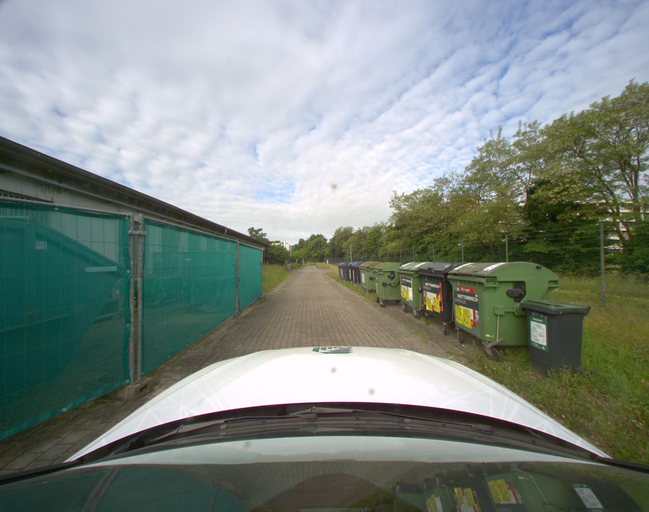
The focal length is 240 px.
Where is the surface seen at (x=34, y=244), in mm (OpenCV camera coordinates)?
(-2446, -80, 2013)

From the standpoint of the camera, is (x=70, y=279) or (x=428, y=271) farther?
(x=428, y=271)

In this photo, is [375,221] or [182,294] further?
[375,221]

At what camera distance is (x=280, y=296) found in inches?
411

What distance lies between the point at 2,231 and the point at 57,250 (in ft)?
1.08

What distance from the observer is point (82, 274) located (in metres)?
2.29

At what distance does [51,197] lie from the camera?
636 centimetres

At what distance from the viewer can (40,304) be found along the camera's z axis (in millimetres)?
2016

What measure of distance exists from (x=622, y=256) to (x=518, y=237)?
652 cm

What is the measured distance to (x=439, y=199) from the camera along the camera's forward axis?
41981mm

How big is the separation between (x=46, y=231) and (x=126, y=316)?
104cm

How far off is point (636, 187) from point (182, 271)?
993 inches

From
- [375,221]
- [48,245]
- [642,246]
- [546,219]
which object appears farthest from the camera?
[375,221]

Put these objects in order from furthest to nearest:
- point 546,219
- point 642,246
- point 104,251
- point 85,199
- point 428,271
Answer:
point 546,219, point 642,246, point 85,199, point 428,271, point 104,251

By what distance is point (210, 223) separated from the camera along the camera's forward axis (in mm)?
15652

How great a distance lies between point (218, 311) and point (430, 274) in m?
4.62

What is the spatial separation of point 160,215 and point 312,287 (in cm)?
809

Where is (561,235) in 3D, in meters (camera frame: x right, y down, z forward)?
(17.86, -1.48, 18.61)

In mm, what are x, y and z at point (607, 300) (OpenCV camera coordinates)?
(8680, 1415, 7566)

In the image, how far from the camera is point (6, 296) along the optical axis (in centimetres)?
189

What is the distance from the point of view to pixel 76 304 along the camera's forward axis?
2.22 metres

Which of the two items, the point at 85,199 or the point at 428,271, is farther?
the point at 85,199

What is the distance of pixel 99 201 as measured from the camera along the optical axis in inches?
308
